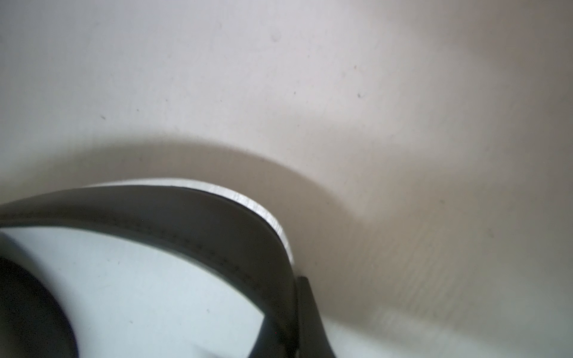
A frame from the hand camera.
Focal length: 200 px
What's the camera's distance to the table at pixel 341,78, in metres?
0.081
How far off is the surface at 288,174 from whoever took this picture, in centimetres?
9.1
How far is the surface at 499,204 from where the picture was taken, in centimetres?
8.3
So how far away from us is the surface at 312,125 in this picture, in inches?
3.4
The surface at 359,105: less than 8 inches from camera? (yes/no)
Yes.
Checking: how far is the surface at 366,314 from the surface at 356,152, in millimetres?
76
